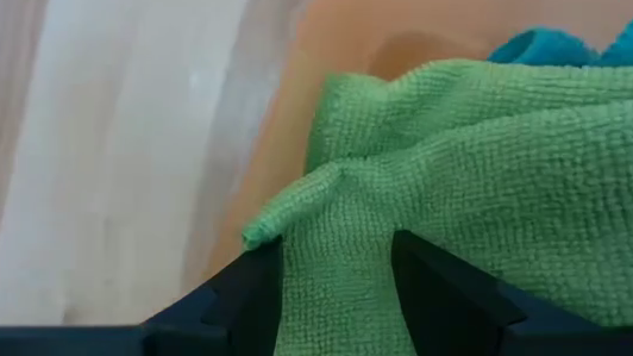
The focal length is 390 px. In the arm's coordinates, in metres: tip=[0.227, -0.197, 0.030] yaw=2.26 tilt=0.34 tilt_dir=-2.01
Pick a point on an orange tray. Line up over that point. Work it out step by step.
Orange tray: pixel (391, 24)
Going straight down, the gripper lands at: (335, 249)
Offset right in the picture: about 0.018 m
Offset up in the picture: about 0.076 m
Picture right, in the arm's axes = (cos(yaw), sin(yaw)) = (cos(2.26), sin(2.26)) = (-0.636, 0.772)
Picture up, in the arm's axes = (-sin(yaw), cos(yaw)) = (-0.772, -0.636)
Move = offset right * picture right + offset up * picture up = 0.018 * (-0.636, 0.772) + 0.076 * (-0.772, -0.636) = (-0.070, -0.034) m
Goal = tip + move = (0.227, -0.197) + (-0.070, -0.034) = (0.157, -0.231) m
Distance to move = sqrt((-0.070)^2 + (-0.034)^2) = 0.078 m
Lined up before the move (within 0.02 m)? 0.078 >= 0.02, so no
